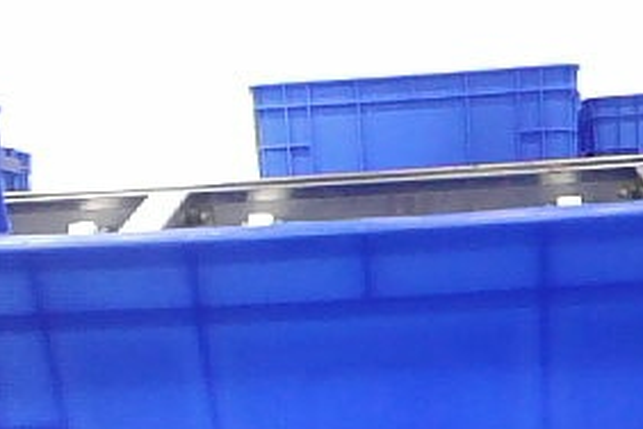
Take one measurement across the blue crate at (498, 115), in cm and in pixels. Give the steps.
Real span ≈ 38.6 cm
Edge pixels: (255, 131), (579, 110)
Apparent span = √((579 - 255)² + (131 - 110)²) = 325 px
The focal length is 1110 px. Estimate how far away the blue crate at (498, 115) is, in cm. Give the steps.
Depth = focal length × real span / apparent span = 1110 × 38.6 / 325 = 131.8 cm
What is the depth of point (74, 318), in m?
0.441
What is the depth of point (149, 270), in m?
0.432
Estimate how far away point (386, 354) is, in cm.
44.2
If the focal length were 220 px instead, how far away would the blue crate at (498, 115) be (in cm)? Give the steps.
Depth = focal length × real span / apparent span = 220 × 38.6 / 325 = 26.1 cm
